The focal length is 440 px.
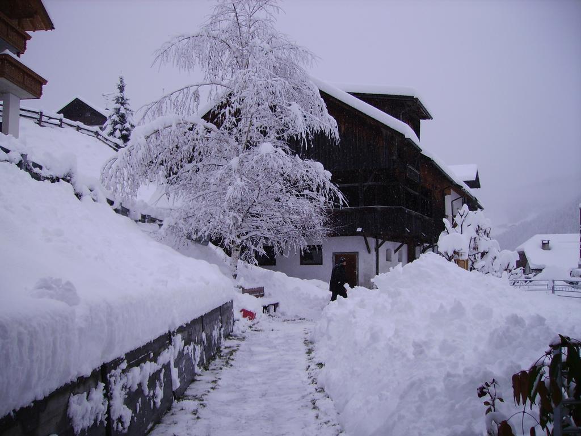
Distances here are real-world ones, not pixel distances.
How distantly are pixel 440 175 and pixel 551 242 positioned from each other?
4722cm

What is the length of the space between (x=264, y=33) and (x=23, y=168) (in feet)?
33.1

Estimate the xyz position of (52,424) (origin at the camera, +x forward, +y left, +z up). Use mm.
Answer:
(2625, 1436, -1244)

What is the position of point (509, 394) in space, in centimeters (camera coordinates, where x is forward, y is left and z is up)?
(335, -169, -136)

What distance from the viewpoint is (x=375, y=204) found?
67.2 ft

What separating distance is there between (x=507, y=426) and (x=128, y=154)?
1167 cm

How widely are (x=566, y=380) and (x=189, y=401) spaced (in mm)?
4216

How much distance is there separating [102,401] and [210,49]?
1236 cm

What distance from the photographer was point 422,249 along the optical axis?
89.3ft

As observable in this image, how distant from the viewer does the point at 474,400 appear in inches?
136

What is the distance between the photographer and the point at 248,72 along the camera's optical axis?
13.0 metres

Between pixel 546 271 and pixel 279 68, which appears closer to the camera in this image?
pixel 279 68

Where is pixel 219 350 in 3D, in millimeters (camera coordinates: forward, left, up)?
(8219, 1334, -2502)

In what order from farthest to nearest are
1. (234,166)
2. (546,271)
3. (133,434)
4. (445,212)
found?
1. (445,212)
2. (546,271)
3. (234,166)
4. (133,434)

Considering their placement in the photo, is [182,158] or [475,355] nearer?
[475,355]

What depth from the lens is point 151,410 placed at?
173 inches

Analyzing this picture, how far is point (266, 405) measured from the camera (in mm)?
5344

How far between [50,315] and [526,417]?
328cm

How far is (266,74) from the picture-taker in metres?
13.0

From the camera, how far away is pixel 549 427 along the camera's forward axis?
2.89m

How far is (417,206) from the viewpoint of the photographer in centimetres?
2475

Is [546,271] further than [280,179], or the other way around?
[546,271]

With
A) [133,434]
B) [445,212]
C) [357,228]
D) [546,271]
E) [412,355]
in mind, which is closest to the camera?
[133,434]
